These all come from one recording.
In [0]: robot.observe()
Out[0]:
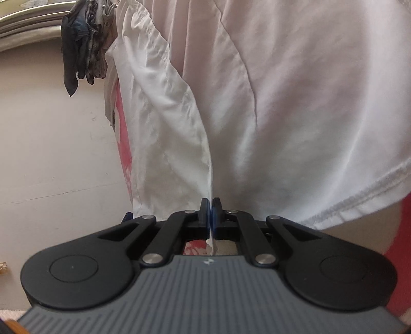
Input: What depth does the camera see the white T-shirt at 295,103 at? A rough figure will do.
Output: About 101 mm
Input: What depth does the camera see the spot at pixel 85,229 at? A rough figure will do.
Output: About 992 mm
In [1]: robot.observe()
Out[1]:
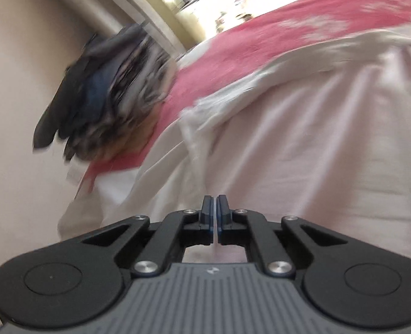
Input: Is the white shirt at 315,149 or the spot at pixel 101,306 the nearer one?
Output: The spot at pixel 101,306
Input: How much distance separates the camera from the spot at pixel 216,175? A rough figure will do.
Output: About 219 mm
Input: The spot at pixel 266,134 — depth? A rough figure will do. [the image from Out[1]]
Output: About 207 mm
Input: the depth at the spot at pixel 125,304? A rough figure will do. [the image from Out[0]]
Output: About 38 mm
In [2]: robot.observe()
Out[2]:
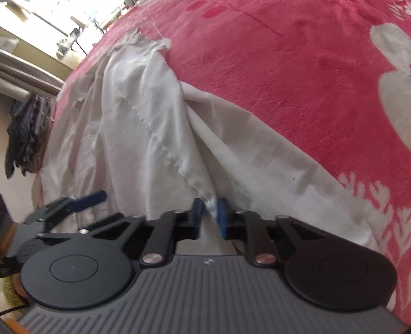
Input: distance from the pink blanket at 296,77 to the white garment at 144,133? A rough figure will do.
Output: About 159 mm
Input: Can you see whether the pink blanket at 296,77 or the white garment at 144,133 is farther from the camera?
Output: The white garment
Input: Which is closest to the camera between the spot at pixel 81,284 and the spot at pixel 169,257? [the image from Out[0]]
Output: The spot at pixel 81,284
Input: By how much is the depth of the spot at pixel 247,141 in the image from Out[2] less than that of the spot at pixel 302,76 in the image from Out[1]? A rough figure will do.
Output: 68 mm
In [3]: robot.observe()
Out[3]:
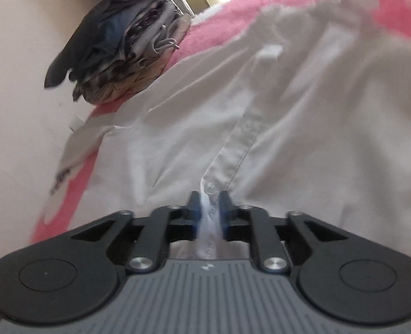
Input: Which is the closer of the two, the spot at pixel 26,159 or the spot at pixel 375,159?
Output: The spot at pixel 375,159
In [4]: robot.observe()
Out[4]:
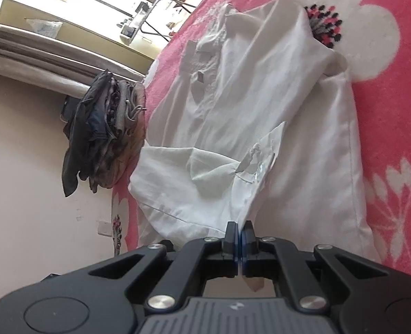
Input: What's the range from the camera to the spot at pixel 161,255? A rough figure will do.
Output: About 84 mm
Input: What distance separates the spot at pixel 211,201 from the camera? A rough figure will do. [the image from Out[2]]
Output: About 130 mm
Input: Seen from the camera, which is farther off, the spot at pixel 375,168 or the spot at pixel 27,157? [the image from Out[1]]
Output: The spot at pixel 27,157
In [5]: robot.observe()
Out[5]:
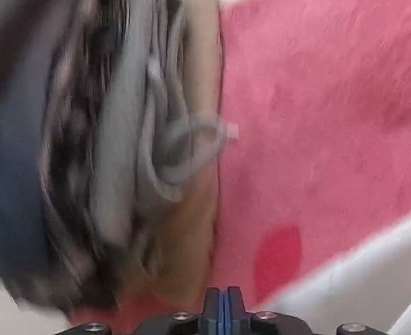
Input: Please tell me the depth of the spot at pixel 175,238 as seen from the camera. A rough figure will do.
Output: About 226 mm
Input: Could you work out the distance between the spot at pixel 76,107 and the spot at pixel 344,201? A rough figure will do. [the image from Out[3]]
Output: About 1320 mm
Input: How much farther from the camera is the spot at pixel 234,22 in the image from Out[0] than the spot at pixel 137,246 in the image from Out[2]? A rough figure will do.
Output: 42 mm
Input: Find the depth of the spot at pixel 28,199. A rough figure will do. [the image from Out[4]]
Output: About 1210 mm
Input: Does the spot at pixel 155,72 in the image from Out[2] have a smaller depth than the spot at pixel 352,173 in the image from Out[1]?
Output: No
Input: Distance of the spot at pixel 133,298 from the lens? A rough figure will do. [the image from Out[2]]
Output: About 41 mm
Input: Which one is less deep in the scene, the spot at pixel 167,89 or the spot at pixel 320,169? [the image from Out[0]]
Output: The spot at pixel 320,169
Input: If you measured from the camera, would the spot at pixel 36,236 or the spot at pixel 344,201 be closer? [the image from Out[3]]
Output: The spot at pixel 344,201
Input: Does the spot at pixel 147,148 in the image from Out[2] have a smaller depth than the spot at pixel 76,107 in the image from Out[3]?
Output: Yes
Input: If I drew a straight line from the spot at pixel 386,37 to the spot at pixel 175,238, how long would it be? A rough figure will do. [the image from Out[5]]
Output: About 155 mm
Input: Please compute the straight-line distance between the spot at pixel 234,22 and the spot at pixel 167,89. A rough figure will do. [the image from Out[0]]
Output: About 85 mm
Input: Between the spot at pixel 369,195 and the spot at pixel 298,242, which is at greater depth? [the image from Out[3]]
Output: The spot at pixel 369,195
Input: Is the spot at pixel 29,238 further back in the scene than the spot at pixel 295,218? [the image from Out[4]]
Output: Yes
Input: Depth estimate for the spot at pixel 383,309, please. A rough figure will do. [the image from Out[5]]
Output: About 122 mm
